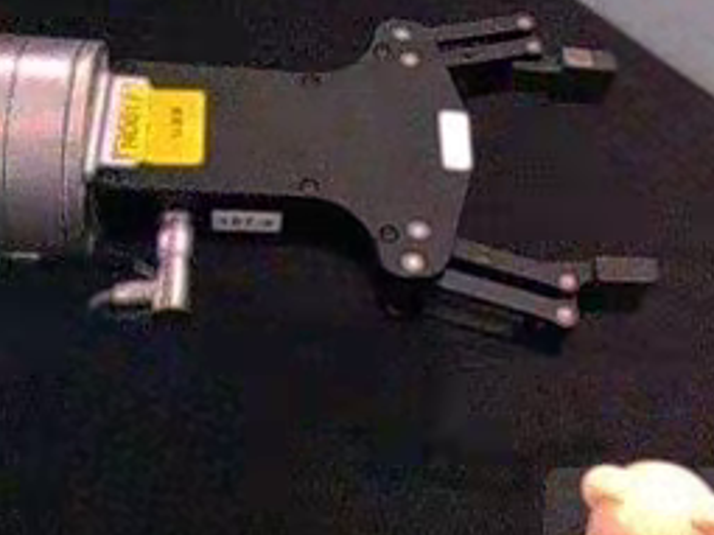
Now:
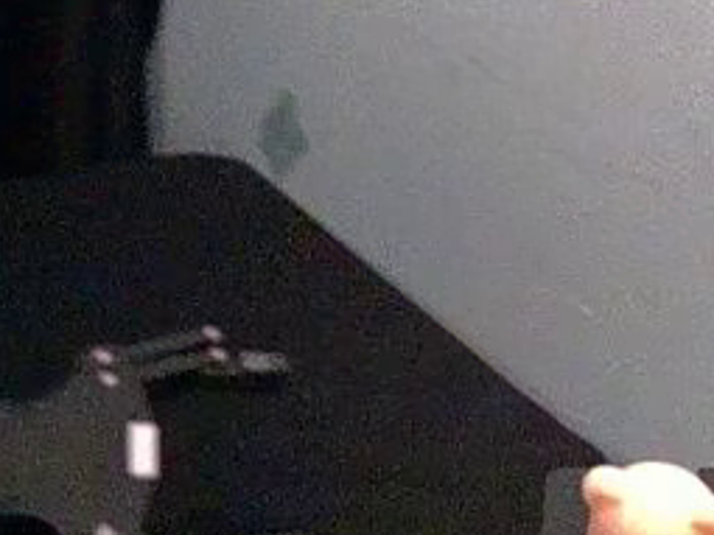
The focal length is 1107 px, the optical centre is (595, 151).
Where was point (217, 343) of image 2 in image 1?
[530, 33]
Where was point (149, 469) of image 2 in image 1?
[464, 164]
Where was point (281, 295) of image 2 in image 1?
hidden
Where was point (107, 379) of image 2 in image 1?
[407, 59]
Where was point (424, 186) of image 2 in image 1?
out of view
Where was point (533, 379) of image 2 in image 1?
out of view
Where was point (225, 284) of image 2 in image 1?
hidden
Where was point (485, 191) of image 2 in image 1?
out of view
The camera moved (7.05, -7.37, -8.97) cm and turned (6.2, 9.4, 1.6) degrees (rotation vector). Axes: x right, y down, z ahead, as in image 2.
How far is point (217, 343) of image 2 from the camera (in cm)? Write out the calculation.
In image 1: (530, 33)
Lens distortion: small
Without the rotation = (530, 33) rotated by (-6.2, -9.4, -1.6) degrees = (343, 157)
Disparity in y = 157 - 343 = -186 px
Pixels from centre = 157 - 151 = 6 px
Depth = (focal length * move down - pixels from centre * move ahead) / disparity = (1107 * (-7.37) - 6 * (-8.97)) / (-186) = (-8158.59 - (-53.82)) / (-186) = -8104.77 / (-186) = 43.6 cm
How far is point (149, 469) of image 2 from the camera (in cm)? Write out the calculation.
In image 1: (464, 164)
Lens distortion: small
Without the rotation = (464, 164) rotated by (-6.2, -9.4, -1.6) degrees = (275, 294)
Disparity in y = 294 - 469 = -175 px
Pixels from centre = 294 - 151 = 143 px
Depth = (focal length * move down - pixels from centre * move ahead) / disparity = (1107 * (-7.37) - 143 * (-8.97)) / (-175) = (-8158.59 - (-1282.71)) / (-175) = -6875.88 / (-175) = 39.3 cm
